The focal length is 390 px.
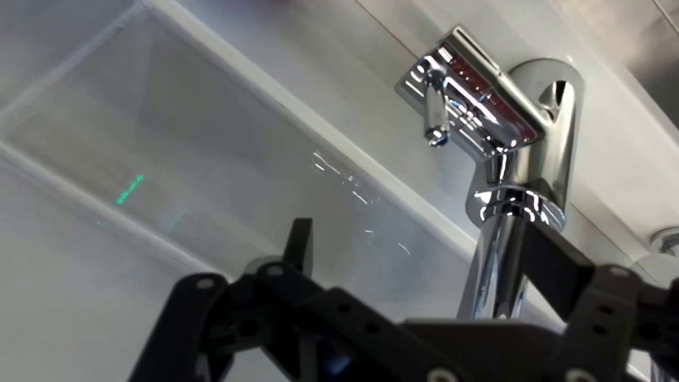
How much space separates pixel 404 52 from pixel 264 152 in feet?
0.453

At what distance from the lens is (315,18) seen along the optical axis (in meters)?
0.259

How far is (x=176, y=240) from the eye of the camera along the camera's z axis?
191 mm

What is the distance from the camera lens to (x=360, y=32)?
27.4 centimetres

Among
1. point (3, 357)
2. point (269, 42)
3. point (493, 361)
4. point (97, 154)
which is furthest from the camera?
point (269, 42)

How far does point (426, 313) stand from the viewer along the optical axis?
255 mm

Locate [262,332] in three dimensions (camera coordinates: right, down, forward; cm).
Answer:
(-2.4, 4.2, 11.6)

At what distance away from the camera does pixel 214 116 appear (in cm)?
21.6

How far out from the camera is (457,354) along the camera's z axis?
8.4cm

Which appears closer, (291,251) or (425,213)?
(291,251)

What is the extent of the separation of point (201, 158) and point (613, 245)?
0.372 meters

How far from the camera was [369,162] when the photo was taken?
0.821 ft

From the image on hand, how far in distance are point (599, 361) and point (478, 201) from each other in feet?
0.533

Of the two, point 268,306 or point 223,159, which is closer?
point 268,306

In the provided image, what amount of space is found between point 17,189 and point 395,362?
0.588 ft

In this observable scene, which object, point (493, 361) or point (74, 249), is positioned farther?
point (74, 249)

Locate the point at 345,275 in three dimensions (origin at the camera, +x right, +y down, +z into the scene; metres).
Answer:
(0.001, 0.049, 0.231)

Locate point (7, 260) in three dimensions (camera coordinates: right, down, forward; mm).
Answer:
(-137, 28, 159)

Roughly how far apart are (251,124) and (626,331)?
0.193 meters

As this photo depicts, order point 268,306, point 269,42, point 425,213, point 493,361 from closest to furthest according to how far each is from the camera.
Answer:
point 493,361, point 268,306, point 269,42, point 425,213

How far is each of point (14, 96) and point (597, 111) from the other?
34.0 centimetres

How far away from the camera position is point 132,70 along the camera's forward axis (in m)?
0.203

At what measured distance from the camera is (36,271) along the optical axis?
0.162 meters
